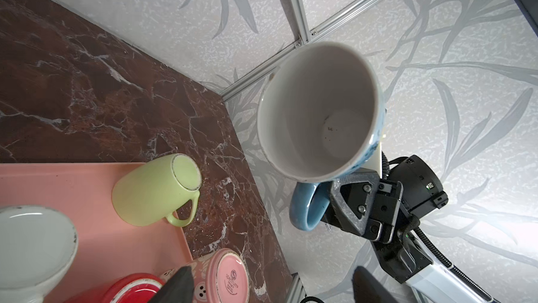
The sideways correction needed to align the end effector with the mug @ (154,190) is 16.1 cm left.
In the gripper's forward direction, the gap from the tips to the mug @ (154,190) measures 17.1 cm.
